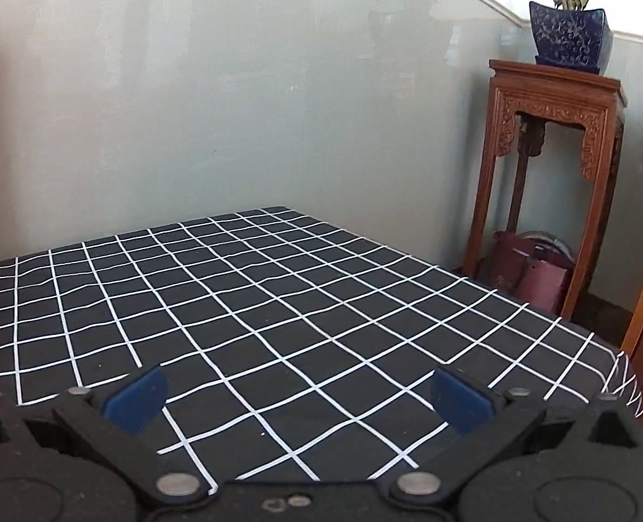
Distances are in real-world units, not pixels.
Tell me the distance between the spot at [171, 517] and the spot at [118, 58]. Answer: around 546 mm
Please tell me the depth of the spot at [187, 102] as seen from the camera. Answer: around 517 mm
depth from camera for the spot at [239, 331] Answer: around 309 mm
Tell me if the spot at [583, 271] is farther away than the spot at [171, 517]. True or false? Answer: true
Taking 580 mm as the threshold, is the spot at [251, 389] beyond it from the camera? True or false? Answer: false
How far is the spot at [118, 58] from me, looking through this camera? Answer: around 433 mm
